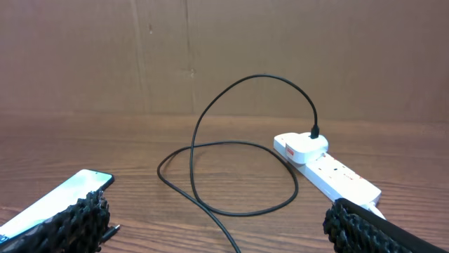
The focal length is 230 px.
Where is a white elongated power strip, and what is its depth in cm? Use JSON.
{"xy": [334, 178], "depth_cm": 34.0}
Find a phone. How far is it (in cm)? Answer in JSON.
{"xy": [88, 181], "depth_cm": 38.4}
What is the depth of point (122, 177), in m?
0.40
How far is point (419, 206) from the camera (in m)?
0.33
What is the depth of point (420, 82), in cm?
53.6
